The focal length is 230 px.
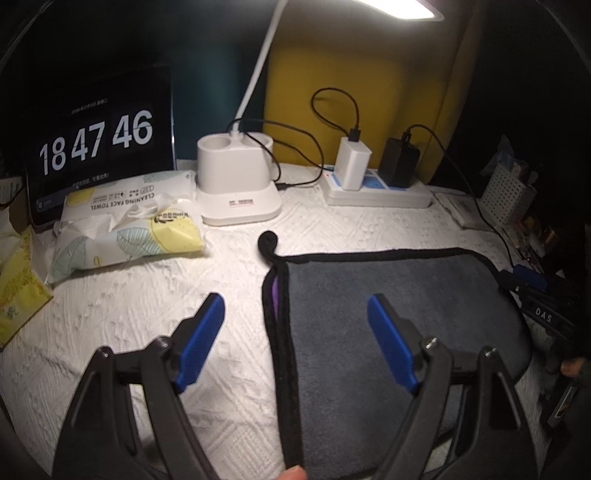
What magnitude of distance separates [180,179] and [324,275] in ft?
0.614

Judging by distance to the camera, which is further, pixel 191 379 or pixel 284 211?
pixel 284 211

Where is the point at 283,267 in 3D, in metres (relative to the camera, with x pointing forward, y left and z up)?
(0.199, 0.009, -0.025)

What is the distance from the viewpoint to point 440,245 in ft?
0.885

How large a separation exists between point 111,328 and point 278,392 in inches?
5.69

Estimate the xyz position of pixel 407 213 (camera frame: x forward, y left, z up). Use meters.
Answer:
(0.310, -0.169, 0.038)

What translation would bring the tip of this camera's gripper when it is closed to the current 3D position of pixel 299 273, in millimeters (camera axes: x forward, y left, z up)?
(70, -4, 4)

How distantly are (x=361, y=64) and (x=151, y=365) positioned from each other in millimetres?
350

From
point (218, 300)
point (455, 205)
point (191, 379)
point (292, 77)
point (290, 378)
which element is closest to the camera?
point (191, 379)

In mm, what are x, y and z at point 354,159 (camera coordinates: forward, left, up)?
(254, -72, 96)

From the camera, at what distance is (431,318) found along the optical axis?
0.176 m

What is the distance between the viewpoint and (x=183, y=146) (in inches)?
10.64

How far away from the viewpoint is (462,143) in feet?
1.077

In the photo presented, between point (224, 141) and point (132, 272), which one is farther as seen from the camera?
point (224, 141)

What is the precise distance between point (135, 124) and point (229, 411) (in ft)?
1.036

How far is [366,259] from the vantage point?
8.96 inches

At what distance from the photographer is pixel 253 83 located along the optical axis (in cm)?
20.0

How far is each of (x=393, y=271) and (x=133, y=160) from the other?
33.1 cm

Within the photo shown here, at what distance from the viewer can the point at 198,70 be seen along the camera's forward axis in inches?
8.34

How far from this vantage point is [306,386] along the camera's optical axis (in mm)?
120

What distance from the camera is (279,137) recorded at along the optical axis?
314mm

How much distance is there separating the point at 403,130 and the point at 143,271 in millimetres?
395

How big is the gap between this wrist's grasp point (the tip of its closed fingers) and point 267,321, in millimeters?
50

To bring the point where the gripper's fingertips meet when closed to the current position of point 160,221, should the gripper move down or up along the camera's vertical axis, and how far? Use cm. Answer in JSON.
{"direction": "up", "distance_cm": 5.1}

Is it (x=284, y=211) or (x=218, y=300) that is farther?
(x=284, y=211)

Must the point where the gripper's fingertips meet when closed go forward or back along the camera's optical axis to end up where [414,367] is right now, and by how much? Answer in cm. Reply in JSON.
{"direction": "back", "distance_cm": 6.8}

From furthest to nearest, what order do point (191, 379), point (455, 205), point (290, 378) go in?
point (455, 205) > point (290, 378) > point (191, 379)
